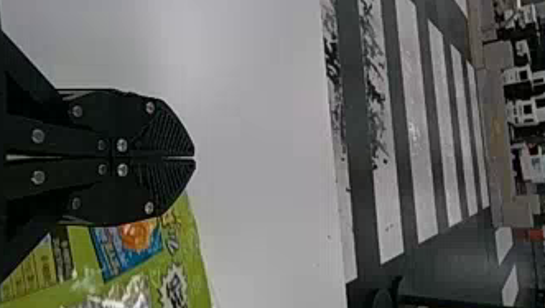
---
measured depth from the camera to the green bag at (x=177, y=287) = 27 centimeters
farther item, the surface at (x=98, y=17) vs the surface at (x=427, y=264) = the surface at (x=427, y=264)
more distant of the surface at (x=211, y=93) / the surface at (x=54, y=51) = the surface at (x=211, y=93)
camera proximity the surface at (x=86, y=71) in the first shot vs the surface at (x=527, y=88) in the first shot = the surface at (x=86, y=71) in the first shot
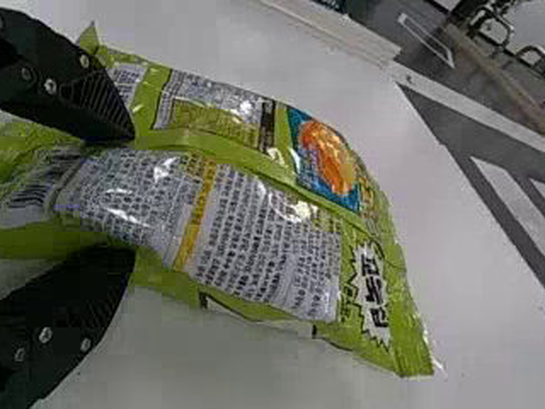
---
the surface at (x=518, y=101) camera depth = 618 centimeters
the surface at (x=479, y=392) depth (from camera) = 26 centimeters
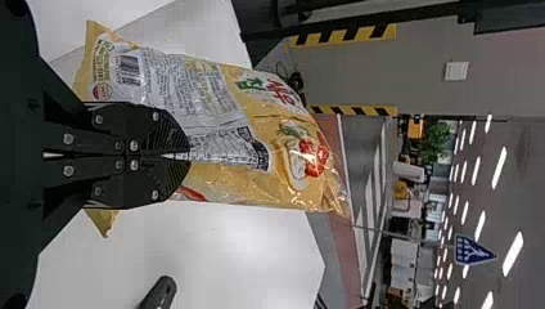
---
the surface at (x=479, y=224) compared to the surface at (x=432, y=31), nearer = the surface at (x=432, y=31)
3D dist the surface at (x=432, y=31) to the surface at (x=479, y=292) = 809 centimeters
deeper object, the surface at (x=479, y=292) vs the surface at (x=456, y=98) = the surface at (x=479, y=292)
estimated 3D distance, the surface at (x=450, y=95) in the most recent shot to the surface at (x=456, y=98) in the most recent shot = 5 centimeters
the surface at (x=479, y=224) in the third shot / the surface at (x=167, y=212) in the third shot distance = 956 centimeters
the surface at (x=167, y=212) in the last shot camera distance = 43 centimeters
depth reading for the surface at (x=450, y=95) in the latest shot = 193 centimeters
